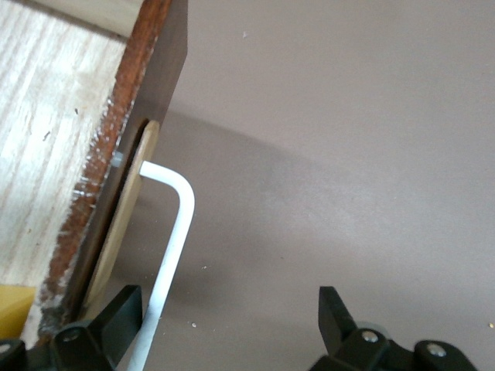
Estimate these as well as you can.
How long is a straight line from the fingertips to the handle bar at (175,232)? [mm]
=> Roughly 52 mm
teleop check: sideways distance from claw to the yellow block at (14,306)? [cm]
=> Left: 10.2 cm
